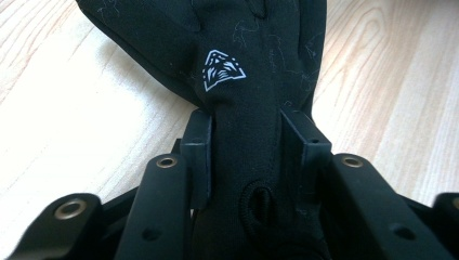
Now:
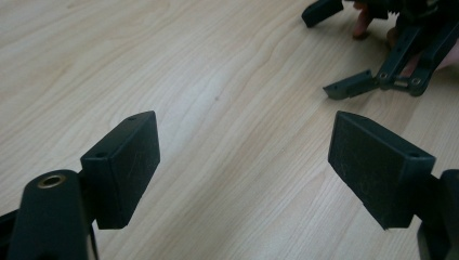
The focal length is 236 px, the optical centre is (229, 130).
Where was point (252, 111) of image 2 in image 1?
hidden
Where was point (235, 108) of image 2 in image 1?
hidden
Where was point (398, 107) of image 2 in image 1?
[401, 33]
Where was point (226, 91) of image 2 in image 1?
hidden
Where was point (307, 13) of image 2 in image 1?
out of view
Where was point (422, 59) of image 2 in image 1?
moved
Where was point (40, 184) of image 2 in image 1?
on the gripper
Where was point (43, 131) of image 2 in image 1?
out of view
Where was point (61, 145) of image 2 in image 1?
out of view
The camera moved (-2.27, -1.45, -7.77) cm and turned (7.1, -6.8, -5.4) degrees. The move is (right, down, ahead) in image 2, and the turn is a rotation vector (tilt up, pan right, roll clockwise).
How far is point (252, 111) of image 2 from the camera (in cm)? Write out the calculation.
Same point in image 1: hidden, so can't triangulate
Depth by eye ≈ 21.7 cm
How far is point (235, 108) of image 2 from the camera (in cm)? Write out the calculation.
Same point in image 1: hidden, so can't triangulate
Depth by eye ≈ 21.5 cm
